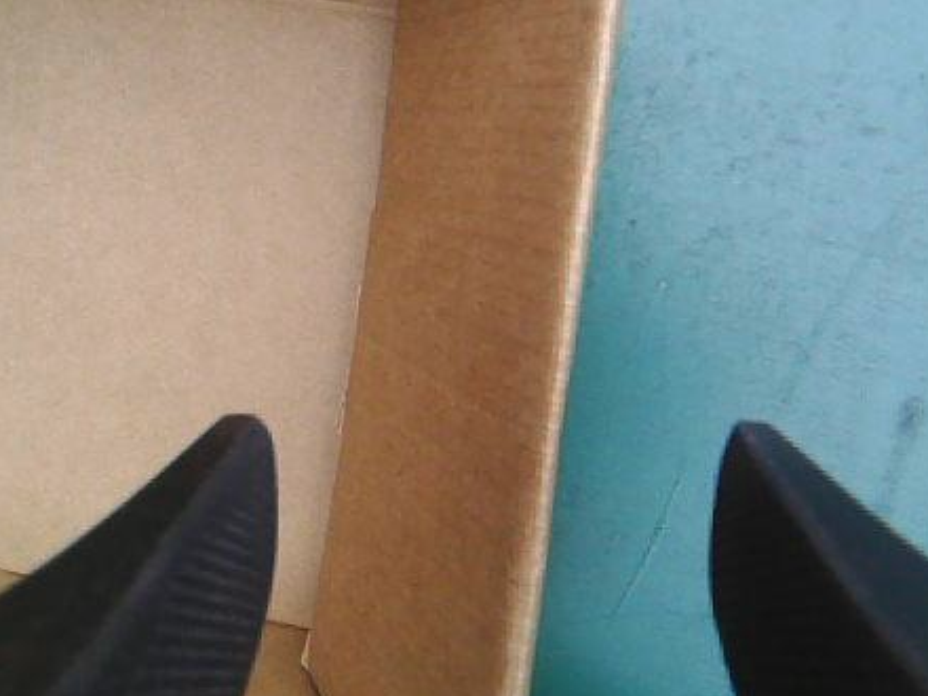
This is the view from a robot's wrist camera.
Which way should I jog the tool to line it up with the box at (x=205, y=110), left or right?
left
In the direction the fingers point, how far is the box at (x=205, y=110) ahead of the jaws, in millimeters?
173
